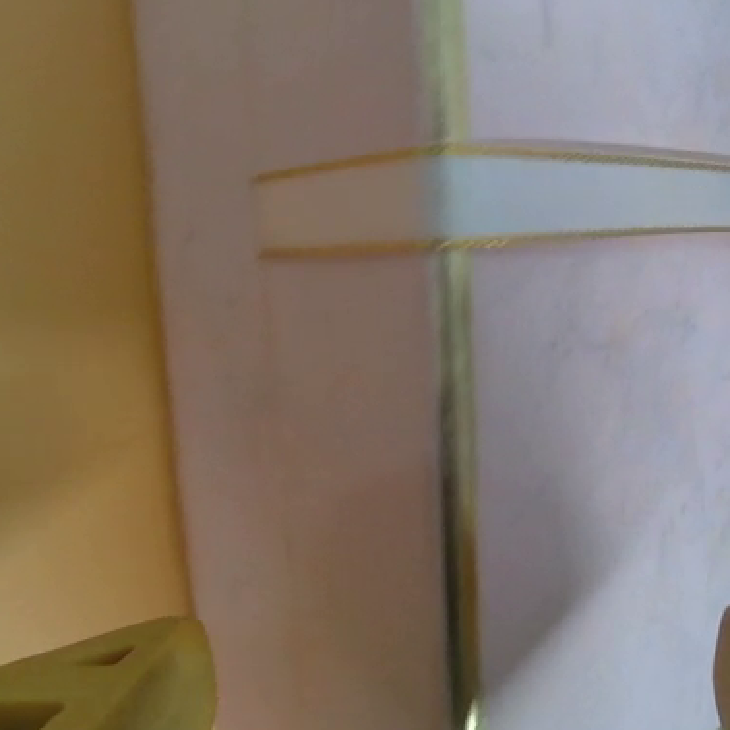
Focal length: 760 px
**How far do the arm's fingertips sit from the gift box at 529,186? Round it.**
That's about 6 centimeters.

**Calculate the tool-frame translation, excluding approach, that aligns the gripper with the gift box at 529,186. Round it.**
Go 1 centimeter right and 5 centimeters up.

